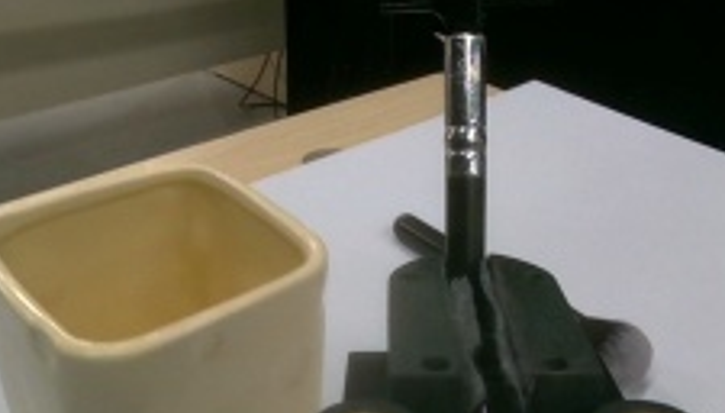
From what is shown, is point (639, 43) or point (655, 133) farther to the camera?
point (639, 43)

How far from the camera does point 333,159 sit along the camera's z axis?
0.497 m

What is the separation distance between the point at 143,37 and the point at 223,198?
1518 mm

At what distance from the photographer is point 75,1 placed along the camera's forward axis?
1485 millimetres

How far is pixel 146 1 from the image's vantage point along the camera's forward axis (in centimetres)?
160.7

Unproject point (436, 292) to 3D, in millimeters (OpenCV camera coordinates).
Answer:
(10, 12, 95)

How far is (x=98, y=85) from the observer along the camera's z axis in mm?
1601

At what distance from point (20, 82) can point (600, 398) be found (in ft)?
5.192

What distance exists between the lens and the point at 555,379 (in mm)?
75

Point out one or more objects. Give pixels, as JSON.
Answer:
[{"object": "thin black brush", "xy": [462, 159]}]

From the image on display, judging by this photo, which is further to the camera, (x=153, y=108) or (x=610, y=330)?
(x=153, y=108)

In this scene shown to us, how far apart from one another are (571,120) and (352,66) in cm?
98.1

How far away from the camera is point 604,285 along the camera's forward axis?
392 millimetres

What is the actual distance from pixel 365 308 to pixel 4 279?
202 millimetres

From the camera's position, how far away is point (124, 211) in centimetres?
23.3

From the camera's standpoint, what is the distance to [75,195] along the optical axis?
22.1 cm

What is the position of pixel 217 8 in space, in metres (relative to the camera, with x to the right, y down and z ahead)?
(-0.347, -0.474, 1.761)

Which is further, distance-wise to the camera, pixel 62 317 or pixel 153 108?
pixel 153 108
